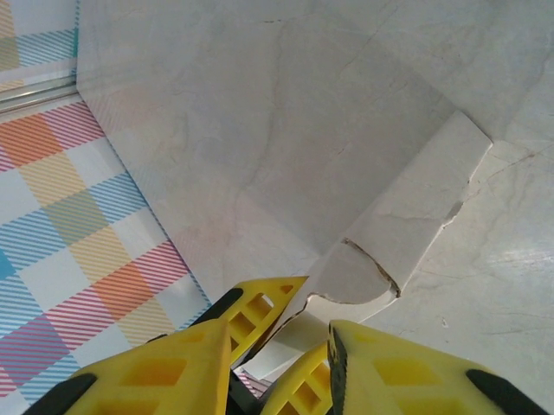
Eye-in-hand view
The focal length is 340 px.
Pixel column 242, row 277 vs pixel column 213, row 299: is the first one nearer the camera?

Yes.

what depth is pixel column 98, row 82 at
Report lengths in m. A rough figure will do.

0.58m.

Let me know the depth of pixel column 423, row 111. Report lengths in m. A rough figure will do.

0.21m.

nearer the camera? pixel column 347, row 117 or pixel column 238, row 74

Pixel column 347, row 117.

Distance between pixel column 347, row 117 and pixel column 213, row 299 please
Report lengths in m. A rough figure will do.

0.52m.

